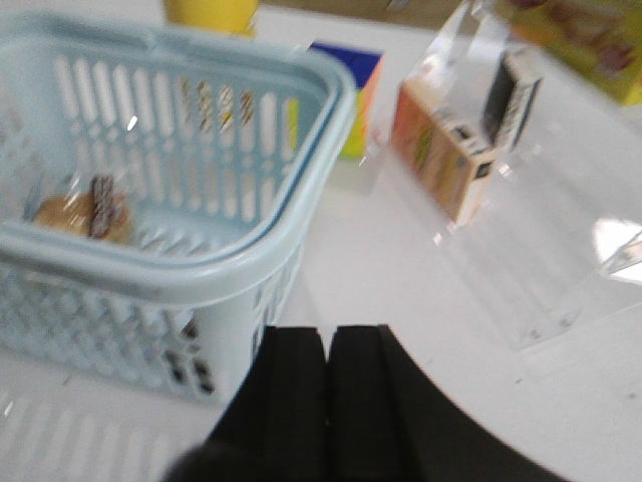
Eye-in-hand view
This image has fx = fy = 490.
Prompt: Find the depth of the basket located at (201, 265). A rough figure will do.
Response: 9 inches.

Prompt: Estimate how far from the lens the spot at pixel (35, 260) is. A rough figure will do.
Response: 9 inches.

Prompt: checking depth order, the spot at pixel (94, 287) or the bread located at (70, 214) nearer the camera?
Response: The spot at pixel (94, 287).

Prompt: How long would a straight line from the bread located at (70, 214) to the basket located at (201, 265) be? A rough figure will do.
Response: 10 inches.

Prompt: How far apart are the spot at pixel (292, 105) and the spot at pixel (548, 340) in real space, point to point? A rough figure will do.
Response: 11 inches.

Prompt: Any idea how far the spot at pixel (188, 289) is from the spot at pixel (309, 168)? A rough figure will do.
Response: 4 inches.

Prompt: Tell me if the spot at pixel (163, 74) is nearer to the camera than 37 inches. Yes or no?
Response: Yes.

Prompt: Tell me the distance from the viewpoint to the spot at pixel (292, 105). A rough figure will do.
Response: 16 inches.

